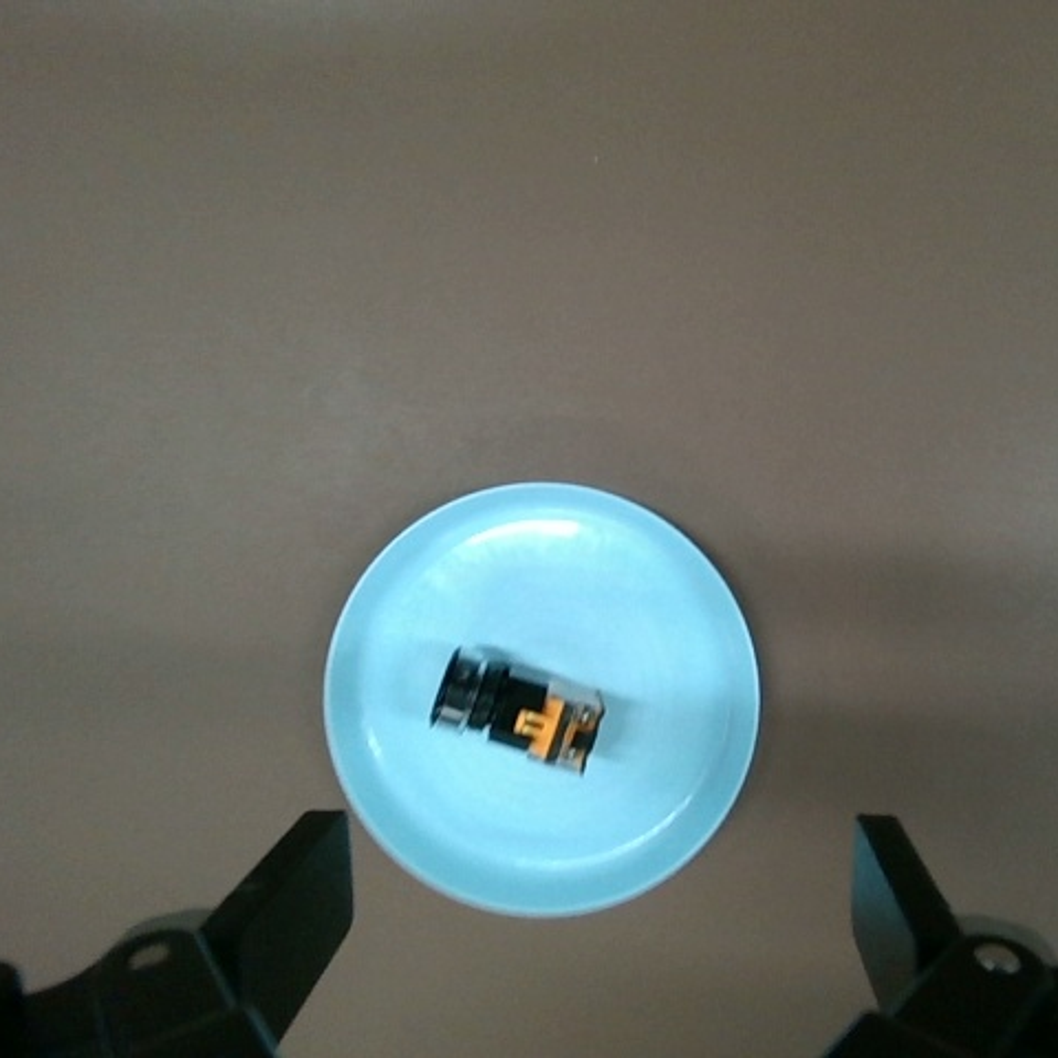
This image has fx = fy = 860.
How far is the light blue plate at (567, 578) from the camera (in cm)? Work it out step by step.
Physical span ≈ 18.7 cm
Edges: (327, 699), (759, 699)
Span in the image = 759 − 327 = 432 px
Distance from the camera = focal length × physical span ÷ span in the image = 860 × 18.7 ÷ 432 = 37.2 cm
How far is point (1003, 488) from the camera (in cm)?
37.9
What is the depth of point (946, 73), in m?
0.375
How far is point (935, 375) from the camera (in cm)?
37.8
